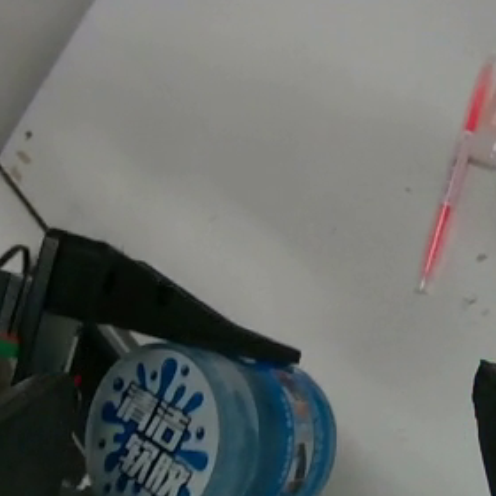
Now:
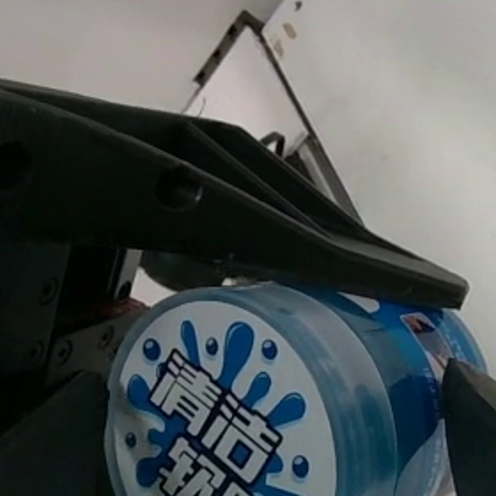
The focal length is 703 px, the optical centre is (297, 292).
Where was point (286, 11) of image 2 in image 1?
[17, 141]
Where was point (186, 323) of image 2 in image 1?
moved
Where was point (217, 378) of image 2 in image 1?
moved
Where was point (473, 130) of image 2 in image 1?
[188, 220]
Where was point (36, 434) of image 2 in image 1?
on the gripper
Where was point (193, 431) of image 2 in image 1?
moved
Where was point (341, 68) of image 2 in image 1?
[74, 184]
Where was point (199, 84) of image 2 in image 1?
out of view
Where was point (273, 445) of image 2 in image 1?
moved
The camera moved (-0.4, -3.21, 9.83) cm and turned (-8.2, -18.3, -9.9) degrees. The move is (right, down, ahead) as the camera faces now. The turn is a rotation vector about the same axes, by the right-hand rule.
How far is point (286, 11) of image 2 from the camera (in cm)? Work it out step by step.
Same point in image 1: (17, 141)
Lens distortion: small
With the camera's turn undone = (17, 141) rotated by (8.2, 18.3, 9.9) degrees = (285, 19)
Disparity in y = 19 − 11 = 8 px, too small to triangulate
Depth ≈ 65.6 cm
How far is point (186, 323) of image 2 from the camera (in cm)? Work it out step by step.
Same point in image 1: it moved, so can't triangulate
Depth ≈ 14.0 cm
